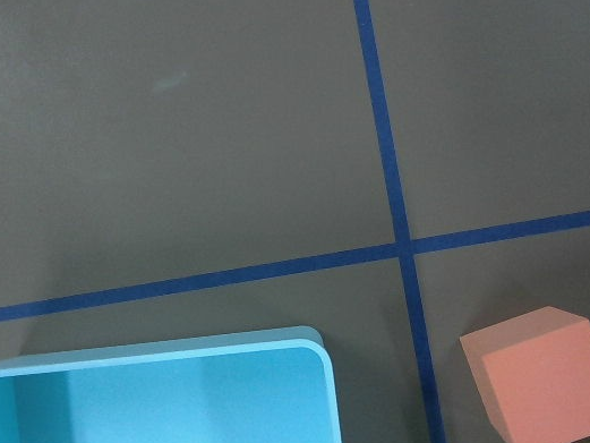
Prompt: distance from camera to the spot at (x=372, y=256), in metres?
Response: About 0.360 metres

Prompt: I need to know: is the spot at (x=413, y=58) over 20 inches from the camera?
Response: No

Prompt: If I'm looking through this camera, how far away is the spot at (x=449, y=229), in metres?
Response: About 0.356 metres

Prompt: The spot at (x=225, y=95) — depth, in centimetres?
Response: About 37.2 centimetres

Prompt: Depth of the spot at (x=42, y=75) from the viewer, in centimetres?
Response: About 38.4 centimetres

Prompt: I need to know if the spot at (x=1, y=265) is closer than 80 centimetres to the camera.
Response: Yes

